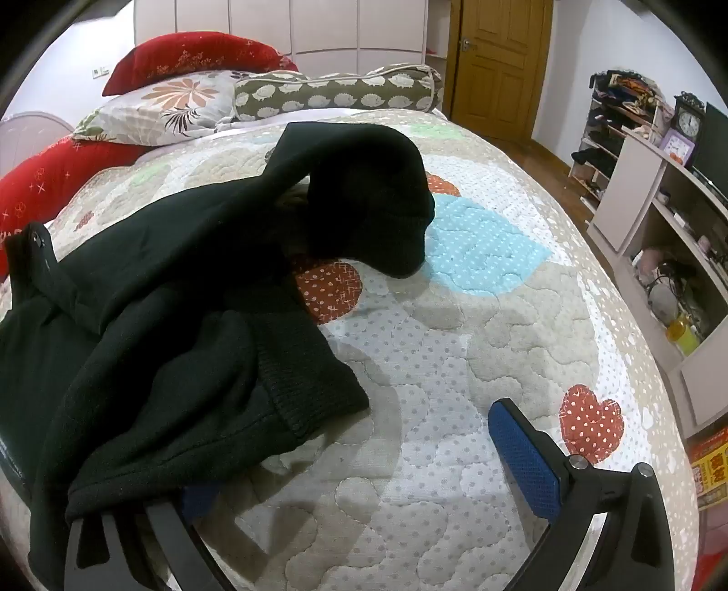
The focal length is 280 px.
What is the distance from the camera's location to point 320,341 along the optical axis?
4.33 inches

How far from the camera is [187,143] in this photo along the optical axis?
1.255 ft

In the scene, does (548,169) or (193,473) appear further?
(548,169)

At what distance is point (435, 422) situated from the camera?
0.336ft

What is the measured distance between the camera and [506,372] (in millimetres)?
114

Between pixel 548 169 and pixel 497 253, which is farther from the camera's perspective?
pixel 548 169

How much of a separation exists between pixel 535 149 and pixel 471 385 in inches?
116.34

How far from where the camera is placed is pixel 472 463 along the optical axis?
0.302 feet

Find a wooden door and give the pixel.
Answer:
[496, 59]

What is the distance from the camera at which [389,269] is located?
144 mm

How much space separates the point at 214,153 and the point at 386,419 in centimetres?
39.2

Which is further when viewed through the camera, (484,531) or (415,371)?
(415,371)

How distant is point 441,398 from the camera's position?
0.355ft

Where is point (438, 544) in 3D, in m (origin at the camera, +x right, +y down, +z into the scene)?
(0.026, 0.078, 0.073)

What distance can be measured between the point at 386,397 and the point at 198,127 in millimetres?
620

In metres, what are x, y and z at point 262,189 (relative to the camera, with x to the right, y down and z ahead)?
(-0.039, -0.050, 0.091)

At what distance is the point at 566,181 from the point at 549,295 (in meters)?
2.255

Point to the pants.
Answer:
(182, 282)

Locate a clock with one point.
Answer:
(690,121)

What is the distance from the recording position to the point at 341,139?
0.094 m

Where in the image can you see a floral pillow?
[159, 105]

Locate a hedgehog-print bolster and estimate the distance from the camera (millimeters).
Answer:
(337, 93), 395 millimeters
